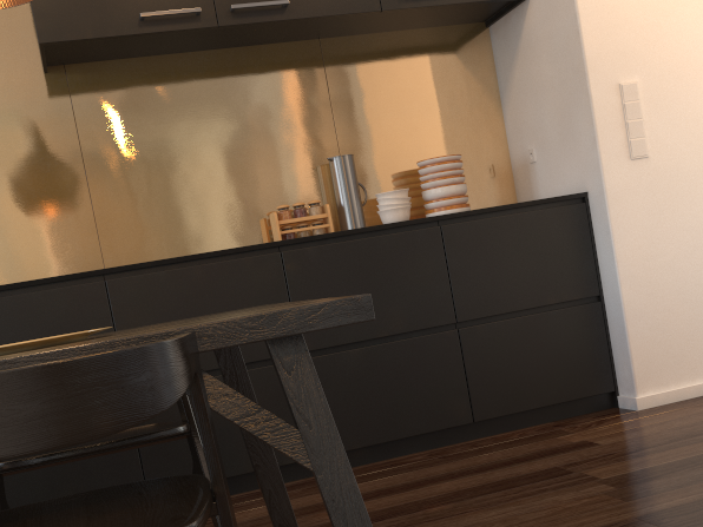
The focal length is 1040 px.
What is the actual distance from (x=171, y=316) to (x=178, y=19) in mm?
1138

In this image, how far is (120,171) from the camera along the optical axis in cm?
444

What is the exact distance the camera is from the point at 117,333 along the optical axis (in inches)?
93.5

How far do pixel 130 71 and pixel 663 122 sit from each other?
218cm

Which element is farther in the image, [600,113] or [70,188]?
[70,188]

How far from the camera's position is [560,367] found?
4.11 metres

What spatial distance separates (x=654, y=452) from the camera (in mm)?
3227

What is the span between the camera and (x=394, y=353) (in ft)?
13.0

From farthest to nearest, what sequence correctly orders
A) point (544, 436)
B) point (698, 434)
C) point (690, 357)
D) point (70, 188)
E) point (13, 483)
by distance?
point (70, 188)
point (690, 357)
point (544, 436)
point (13, 483)
point (698, 434)

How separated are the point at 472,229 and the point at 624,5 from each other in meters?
1.05

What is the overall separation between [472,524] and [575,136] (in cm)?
198

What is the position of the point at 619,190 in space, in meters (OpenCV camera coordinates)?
(1.05, -0.29, 4.06)

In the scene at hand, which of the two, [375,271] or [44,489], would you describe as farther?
[375,271]

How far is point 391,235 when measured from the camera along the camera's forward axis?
13.0 ft

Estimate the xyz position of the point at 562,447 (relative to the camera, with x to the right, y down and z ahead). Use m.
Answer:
(0.74, 0.64, 3.57)

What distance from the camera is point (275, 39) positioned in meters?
4.56

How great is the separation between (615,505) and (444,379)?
138cm

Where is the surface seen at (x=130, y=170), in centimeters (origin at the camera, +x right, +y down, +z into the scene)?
(-91, -38, 445)

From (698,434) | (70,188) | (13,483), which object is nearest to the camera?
(698,434)

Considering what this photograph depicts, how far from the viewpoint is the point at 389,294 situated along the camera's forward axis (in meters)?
3.96

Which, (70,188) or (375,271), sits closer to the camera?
(375,271)

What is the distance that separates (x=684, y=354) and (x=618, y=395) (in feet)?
1.02

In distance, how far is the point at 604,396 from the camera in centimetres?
419
